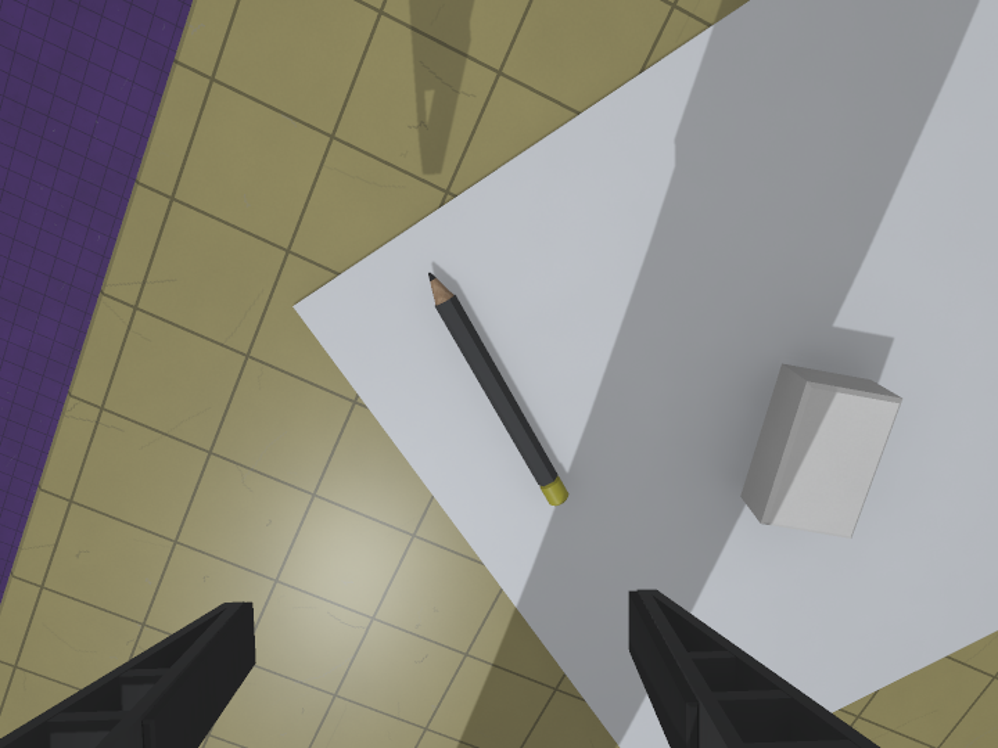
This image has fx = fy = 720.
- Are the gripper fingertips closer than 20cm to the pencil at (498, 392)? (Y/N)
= Y
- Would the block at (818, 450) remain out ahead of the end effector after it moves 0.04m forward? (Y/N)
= Y
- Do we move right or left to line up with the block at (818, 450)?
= right
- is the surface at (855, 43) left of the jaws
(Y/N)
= N
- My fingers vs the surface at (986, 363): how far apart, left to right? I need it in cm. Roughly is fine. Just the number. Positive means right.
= +18
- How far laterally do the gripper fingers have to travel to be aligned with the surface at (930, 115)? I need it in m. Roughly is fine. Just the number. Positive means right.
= +0.14
